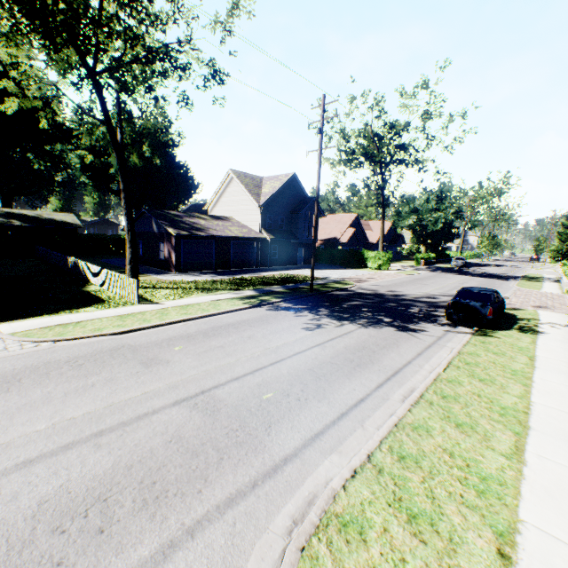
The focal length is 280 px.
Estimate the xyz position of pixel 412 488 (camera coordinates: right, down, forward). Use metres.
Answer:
(1.88, 3.00, 4.16)

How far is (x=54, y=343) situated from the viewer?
8938mm

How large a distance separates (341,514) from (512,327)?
13.1 meters

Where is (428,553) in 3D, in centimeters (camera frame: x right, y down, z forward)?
(168, 313, 330)

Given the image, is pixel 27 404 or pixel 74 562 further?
pixel 27 404

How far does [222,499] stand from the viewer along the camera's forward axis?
3.95m

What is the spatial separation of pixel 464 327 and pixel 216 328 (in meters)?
10.9

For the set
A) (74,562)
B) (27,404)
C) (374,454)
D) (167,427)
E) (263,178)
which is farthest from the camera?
(263,178)

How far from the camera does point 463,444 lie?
514 cm

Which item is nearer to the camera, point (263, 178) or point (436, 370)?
point (436, 370)

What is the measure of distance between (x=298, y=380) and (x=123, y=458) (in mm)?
4083

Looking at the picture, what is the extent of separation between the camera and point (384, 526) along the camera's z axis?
3.59m

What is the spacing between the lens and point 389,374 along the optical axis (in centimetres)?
792

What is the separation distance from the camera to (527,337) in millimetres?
11414

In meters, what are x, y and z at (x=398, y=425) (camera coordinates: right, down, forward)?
(2.24, 2.78, 5.57)

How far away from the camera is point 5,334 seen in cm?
926

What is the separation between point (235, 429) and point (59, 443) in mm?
2942

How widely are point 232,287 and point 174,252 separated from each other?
8893 millimetres

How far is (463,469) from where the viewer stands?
4.57 meters

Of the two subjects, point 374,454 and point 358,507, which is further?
point 374,454

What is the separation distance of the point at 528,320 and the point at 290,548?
1621 cm

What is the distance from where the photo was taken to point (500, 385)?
737 cm

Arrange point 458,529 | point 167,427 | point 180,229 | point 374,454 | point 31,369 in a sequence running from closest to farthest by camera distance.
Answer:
point 458,529, point 374,454, point 167,427, point 31,369, point 180,229
